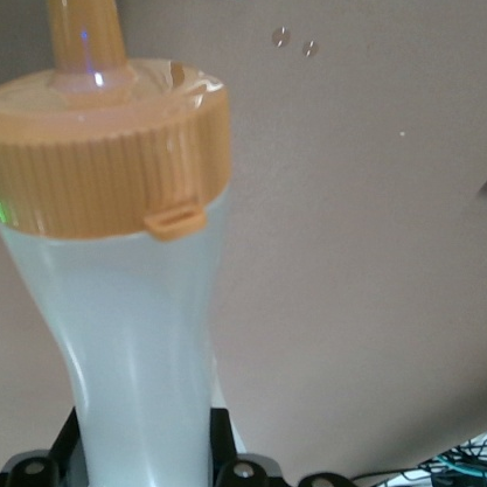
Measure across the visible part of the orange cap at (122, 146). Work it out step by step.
Actual size ≈ 12.7 cm
Edge pixels: (17, 79), (208, 201)
Apparent size = sqrt((208 - 17)^2 + (201 - 79)^2) = 227 px
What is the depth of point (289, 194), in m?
0.312
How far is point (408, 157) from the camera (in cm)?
28.3
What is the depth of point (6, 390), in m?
0.604
